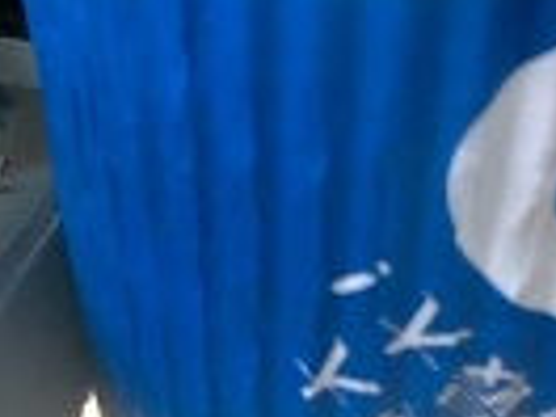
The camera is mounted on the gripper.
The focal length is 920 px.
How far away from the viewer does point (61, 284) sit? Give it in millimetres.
80
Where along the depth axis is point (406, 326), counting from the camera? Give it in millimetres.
57
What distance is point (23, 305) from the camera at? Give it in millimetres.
74
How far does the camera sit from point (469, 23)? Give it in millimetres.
47
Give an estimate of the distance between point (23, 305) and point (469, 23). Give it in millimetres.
44
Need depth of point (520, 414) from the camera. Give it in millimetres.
60
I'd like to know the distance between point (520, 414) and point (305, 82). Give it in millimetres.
27
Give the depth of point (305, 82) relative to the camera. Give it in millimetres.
50
